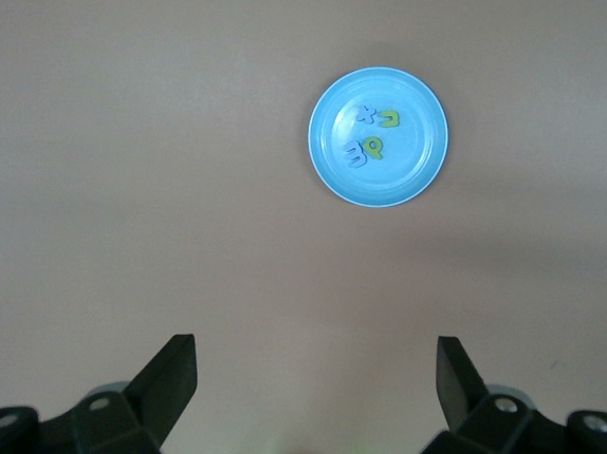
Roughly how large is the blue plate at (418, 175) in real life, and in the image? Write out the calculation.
True size ≈ 19.9 cm
Edge pixels: (328, 187), (427, 87)
Apparent size = sqrt((427 - 328)^2 + (187 - 87)^2) = 141 px
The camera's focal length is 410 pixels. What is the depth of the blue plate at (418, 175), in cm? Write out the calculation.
Depth = focal length * true size / apparent size = 410 * 19.9 / 141 = 57.9 cm
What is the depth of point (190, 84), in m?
0.613
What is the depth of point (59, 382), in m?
0.720
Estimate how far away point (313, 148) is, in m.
0.597
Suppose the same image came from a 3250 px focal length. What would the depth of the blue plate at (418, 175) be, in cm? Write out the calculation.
Depth = focal length * true size / apparent size = 3250 * 19.9 / 141 = 458.7 cm
